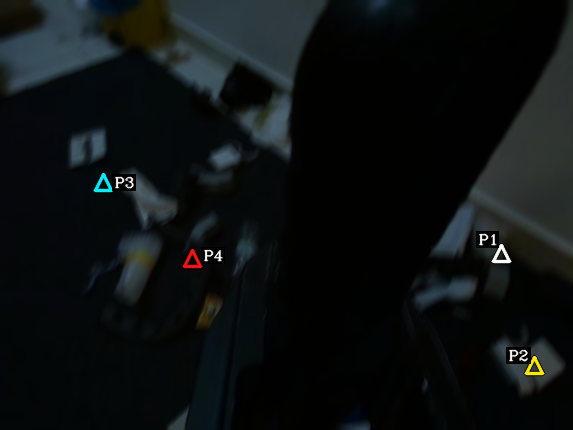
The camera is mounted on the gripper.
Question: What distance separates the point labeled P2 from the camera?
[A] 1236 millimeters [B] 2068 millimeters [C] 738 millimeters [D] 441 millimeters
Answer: C

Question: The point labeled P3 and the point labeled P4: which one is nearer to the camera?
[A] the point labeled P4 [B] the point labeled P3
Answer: A

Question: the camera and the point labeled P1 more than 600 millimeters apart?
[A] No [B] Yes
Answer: B

